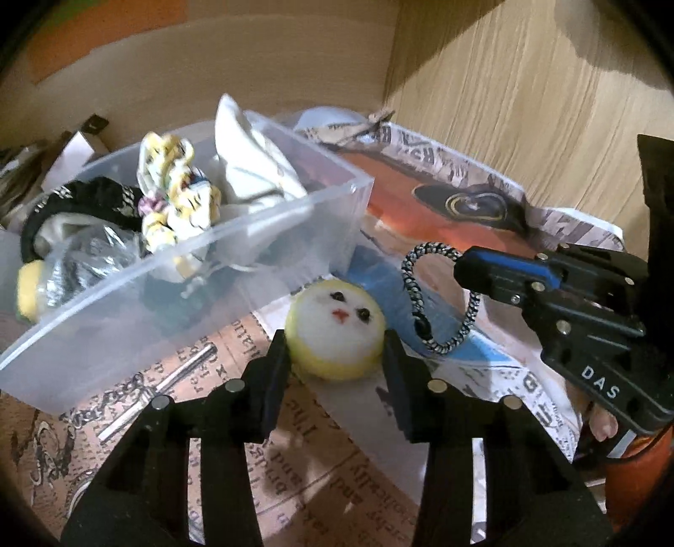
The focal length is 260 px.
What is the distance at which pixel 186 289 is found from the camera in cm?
10.2

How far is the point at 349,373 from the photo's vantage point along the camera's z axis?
0.100 metres

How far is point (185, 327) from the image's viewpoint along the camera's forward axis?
0.390 feet

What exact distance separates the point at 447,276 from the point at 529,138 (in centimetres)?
22.1

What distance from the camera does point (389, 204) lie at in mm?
259

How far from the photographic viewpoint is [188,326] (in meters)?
0.120

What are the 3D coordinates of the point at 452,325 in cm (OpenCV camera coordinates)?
(7.8, 3.6, 16.0)

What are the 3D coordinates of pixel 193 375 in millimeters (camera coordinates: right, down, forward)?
(-79, 57, 120)

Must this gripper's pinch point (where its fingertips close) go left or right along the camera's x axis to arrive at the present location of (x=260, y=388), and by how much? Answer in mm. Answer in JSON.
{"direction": "left", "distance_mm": 25}

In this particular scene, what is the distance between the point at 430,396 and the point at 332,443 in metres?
0.064

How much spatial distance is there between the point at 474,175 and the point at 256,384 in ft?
1.196

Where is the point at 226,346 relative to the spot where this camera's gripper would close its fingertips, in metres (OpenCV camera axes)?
(-0.063, 0.008, 0.004)

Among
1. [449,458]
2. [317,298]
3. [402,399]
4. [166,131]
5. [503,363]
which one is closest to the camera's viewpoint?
[449,458]

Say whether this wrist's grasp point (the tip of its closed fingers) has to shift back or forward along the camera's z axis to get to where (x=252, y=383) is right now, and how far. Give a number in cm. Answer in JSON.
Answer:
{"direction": "back", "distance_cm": 5.0}

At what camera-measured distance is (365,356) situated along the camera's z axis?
0.101 meters

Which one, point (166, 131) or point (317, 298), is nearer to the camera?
point (317, 298)

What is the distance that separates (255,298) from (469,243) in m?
0.194

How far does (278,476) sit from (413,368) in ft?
0.272

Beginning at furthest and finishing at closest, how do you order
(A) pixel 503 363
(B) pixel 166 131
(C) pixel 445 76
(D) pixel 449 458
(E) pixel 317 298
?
(C) pixel 445 76
(B) pixel 166 131
(A) pixel 503 363
(E) pixel 317 298
(D) pixel 449 458

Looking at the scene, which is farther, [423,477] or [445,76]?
[445,76]

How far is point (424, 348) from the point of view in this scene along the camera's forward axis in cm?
15.0

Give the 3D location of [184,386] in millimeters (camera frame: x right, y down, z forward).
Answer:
(-84, 63, 115)

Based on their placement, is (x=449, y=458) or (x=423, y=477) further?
(x=423, y=477)

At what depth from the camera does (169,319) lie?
10.6cm

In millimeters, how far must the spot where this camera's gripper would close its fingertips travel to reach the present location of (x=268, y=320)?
46

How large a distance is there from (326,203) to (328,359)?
0.073 metres

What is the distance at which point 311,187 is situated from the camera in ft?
0.576
